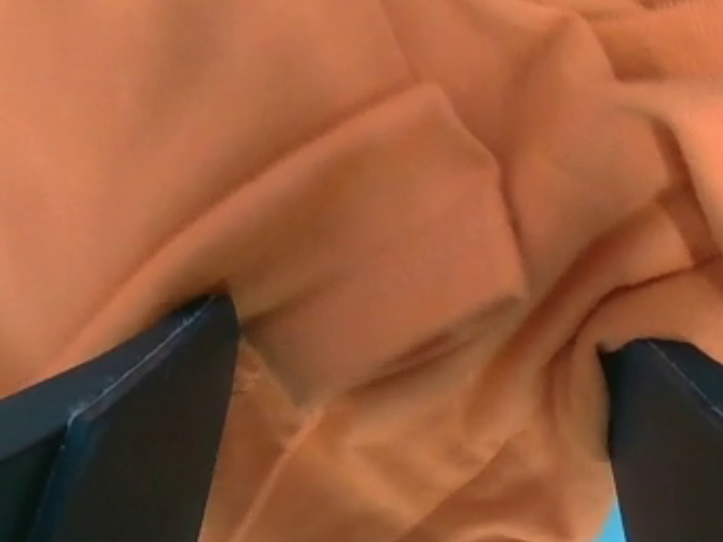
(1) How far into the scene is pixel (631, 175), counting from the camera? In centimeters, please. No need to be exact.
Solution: Approx. 13 cm
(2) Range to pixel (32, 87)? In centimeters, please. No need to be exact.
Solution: Approx. 15 cm
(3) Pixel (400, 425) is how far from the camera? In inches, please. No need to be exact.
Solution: Approx. 6 in
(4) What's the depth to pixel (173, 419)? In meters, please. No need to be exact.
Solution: Approx. 0.12 m
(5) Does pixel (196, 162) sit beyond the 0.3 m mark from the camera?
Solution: No
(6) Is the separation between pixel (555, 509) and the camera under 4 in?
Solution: No
